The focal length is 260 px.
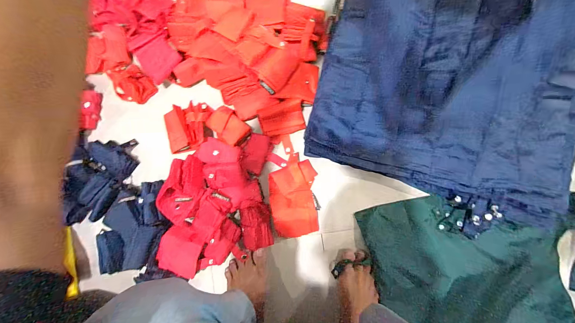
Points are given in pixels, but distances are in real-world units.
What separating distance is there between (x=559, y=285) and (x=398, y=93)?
1.746ft

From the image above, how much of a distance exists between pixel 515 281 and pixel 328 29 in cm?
68.4

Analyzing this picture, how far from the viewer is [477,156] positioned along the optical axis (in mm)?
499

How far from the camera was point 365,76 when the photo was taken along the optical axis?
0.548 metres

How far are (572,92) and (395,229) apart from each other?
0.404 m

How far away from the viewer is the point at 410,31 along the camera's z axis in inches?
20.35

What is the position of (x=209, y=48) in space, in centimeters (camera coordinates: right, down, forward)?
(-16.9, -24.8, 56.0)

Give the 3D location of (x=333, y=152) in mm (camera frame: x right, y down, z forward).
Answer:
(98, -18, 550)

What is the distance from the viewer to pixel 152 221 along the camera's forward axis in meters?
0.561

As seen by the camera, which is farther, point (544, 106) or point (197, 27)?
point (197, 27)

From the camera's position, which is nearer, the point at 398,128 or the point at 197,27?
the point at 398,128

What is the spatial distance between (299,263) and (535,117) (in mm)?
547

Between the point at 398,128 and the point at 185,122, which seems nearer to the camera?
the point at 398,128

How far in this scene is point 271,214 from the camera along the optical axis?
56.1 cm

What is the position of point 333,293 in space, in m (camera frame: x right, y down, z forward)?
(0.103, 0.295, 0.568)

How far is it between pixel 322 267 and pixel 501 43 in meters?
0.553

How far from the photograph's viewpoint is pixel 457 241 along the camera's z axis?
553 millimetres

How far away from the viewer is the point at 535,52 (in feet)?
1.454

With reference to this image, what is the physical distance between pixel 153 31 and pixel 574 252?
107.1 centimetres

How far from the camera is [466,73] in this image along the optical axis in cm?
48.3

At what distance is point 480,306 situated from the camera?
54.4 cm
